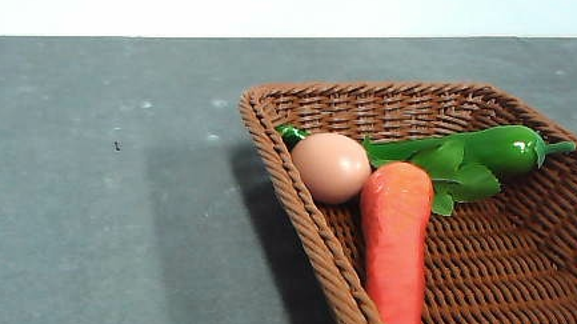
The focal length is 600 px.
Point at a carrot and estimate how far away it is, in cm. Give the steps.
Position in the image: (399, 191)
Endpoints: (365, 260), (423, 260)
Size in pixels = 423 - 365 = 58 px
Physical size: about 3.0 cm
Distance from the camera = focal length * physical size / size in pixels = 600 * 3.0 / 58 = 31.0 cm
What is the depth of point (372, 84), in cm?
42.6
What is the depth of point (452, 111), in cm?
44.0
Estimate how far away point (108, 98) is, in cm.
54.2
